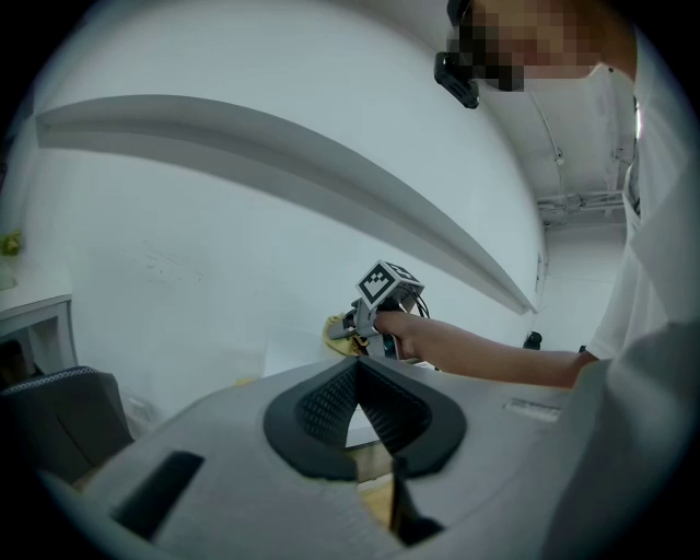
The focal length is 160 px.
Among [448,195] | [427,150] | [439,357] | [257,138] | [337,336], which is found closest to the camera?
[439,357]

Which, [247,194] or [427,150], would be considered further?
[427,150]

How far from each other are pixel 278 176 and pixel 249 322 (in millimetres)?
485

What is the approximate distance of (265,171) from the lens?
45.1 centimetres

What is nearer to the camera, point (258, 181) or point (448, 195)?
point (258, 181)

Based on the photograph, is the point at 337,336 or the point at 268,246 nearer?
the point at 337,336

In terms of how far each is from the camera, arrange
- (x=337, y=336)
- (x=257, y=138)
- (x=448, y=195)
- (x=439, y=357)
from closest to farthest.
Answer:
1. (x=439, y=357)
2. (x=337, y=336)
3. (x=257, y=138)
4. (x=448, y=195)

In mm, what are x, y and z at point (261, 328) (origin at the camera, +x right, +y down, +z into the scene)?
(-291, 161, 477)

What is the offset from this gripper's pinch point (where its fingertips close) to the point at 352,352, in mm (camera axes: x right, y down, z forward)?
(-8, 93, 198)

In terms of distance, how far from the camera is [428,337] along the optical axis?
199 mm

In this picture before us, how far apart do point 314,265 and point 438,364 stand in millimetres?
456

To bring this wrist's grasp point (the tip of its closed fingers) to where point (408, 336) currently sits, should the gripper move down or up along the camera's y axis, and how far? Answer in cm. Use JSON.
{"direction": "down", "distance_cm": 2.8}

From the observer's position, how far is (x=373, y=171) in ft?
1.52

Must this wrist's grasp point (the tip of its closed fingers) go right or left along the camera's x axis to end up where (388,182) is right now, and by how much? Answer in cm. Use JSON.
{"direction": "right", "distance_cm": 11.1}

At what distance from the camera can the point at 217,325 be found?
16.40 inches

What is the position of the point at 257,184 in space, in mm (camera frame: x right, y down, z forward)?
(-308, -305, 446)

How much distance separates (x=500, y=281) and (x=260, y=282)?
5.492 feet

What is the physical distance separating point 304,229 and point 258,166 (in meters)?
0.27

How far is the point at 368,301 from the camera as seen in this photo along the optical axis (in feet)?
0.80

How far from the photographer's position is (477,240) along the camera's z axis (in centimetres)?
67.5

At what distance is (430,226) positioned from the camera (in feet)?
2.37

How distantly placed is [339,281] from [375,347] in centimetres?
36.7

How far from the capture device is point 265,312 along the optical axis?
18.92 inches

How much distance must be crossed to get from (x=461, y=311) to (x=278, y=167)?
119.8 cm

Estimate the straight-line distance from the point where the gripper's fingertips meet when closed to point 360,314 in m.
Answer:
0.14

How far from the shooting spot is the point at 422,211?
0.61 m

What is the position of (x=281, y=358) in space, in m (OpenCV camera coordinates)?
(-0.119, 0.133, 0.246)
